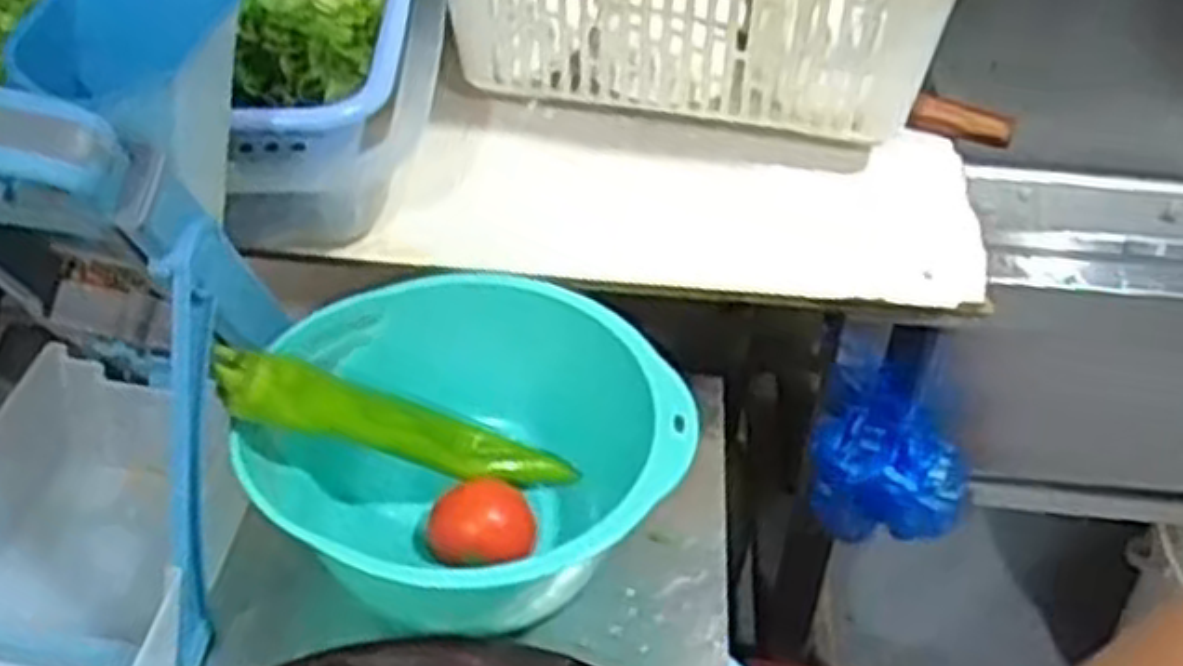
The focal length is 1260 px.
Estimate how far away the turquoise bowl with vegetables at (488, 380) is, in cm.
69.3
